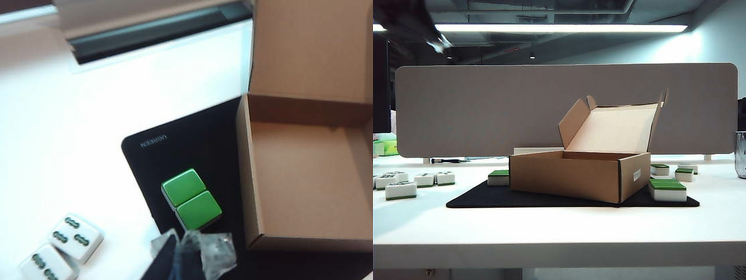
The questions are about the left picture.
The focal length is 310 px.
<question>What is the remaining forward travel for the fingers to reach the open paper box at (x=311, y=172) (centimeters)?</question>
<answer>26.8 centimeters</answer>
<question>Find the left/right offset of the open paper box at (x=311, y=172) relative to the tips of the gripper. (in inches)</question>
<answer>5.7 inches right</answer>
